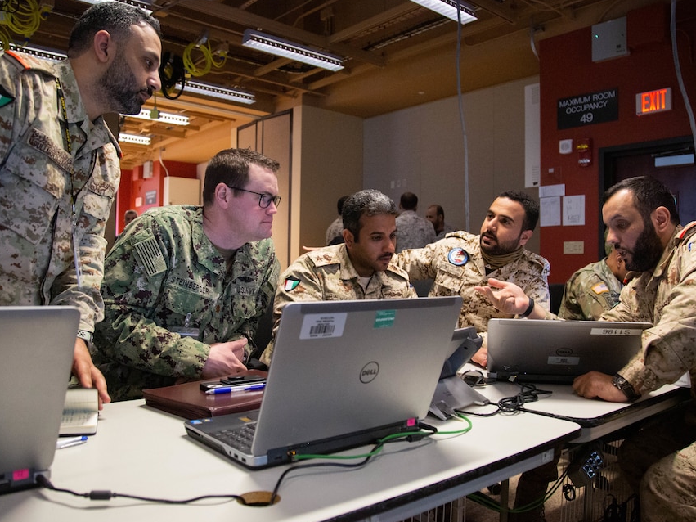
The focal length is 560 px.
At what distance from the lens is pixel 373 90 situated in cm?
710

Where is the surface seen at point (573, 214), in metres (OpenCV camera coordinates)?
(1.95, -0.40, 4.86)

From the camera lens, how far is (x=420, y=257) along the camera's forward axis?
293 centimetres

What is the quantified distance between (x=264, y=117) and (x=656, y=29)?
5666 millimetres

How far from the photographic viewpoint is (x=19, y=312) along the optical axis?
29.0 inches

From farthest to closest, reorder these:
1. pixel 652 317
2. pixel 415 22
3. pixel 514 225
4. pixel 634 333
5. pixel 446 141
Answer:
pixel 446 141, pixel 415 22, pixel 514 225, pixel 652 317, pixel 634 333

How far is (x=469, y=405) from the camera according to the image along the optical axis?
4.71 ft

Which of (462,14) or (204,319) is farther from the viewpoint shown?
(462,14)

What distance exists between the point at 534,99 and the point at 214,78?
441cm

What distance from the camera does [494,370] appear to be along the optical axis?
5.82ft

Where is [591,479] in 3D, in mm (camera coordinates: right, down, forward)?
(662, 592, 1530)

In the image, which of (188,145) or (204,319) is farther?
(188,145)

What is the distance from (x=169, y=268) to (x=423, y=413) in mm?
991

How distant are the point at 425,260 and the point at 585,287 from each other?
2.74ft

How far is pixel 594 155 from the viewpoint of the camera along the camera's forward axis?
473 cm

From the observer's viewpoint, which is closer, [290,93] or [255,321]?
[255,321]

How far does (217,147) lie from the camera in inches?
430

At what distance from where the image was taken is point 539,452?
3.79 feet

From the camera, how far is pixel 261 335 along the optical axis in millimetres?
2053

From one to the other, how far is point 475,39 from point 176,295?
501cm

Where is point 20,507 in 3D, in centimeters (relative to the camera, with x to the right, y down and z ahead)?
(-47, 35, 80)

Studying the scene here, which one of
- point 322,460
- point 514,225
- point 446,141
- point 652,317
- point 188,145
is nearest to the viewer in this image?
point 322,460

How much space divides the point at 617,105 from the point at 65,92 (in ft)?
14.5
